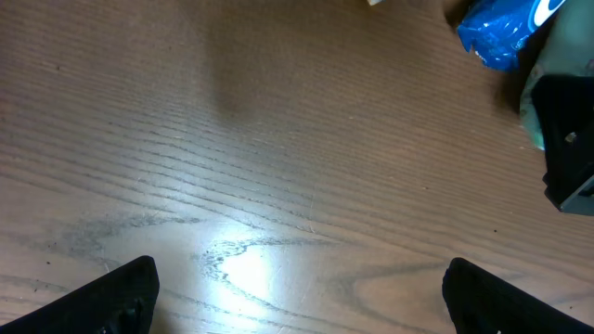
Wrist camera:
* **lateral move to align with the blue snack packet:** right by 12.1 cm
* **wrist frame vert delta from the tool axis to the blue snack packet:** up by 7.1 cm
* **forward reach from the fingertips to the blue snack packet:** 12.9 cm
